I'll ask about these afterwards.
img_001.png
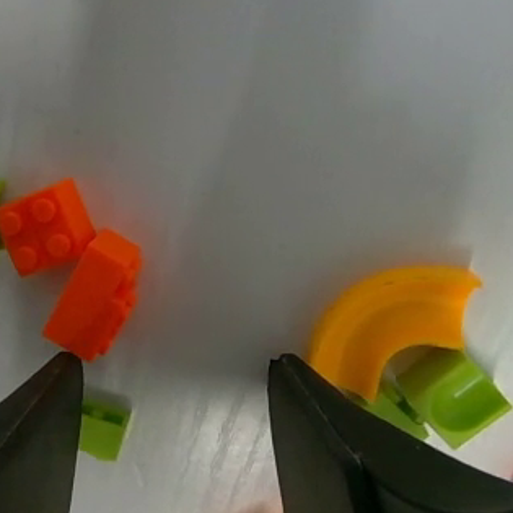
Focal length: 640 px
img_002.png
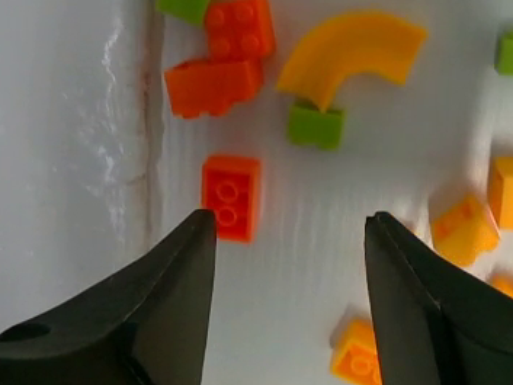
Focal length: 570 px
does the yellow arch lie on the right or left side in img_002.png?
right

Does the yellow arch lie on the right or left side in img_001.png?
right

